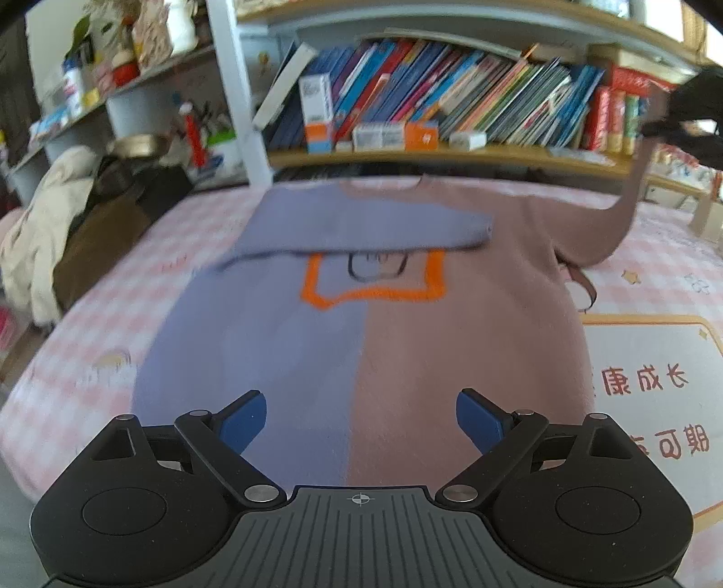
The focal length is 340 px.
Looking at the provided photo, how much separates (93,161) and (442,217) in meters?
0.84

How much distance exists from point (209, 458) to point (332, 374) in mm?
169

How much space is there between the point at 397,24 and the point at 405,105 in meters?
0.25

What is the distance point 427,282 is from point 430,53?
44.4 centimetres

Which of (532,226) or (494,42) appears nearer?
(532,226)

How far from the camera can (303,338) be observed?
0.873 ft

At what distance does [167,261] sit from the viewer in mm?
429

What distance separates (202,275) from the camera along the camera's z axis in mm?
358

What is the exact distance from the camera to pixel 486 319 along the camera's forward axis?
26.3 cm

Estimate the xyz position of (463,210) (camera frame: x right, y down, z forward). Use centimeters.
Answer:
(12.8, -10.5, 40.5)

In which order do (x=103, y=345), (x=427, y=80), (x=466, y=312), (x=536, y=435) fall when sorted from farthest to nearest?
(x=427, y=80), (x=103, y=345), (x=466, y=312), (x=536, y=435)

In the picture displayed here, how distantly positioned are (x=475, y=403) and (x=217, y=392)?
19.3 centimetres

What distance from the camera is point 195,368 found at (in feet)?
0.82

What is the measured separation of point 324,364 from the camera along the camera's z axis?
0.24 meters

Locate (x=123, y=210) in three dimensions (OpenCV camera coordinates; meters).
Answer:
(-0.410, -0.150, 0.467)

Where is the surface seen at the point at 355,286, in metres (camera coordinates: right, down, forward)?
(-0.006, -0.007, 0.317)

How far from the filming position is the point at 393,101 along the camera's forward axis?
0.54m

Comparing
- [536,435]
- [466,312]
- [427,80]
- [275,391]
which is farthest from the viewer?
[427,80]

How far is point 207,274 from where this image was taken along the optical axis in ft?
1.18

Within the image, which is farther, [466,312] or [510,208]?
[510,208]

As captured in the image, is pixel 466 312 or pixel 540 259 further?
pixel 540 259

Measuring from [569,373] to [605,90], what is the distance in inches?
22.57

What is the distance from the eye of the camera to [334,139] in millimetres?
579
